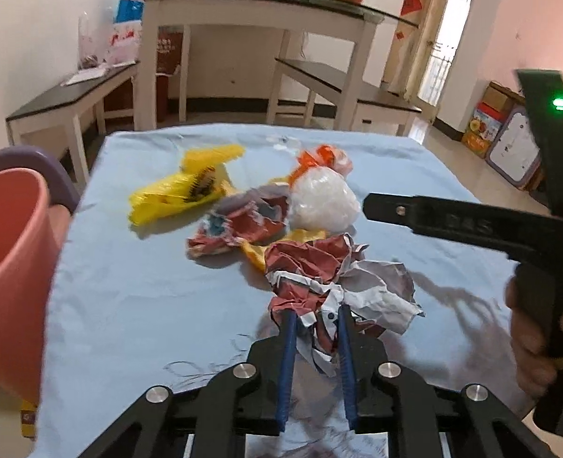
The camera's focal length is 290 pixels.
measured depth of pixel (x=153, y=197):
0.229m
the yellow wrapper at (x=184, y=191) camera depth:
0.253m
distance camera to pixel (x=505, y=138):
1.869m
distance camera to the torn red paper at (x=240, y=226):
0.220m
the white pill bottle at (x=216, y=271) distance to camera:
no white pill bottle visible
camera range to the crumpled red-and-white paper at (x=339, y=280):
0.145m
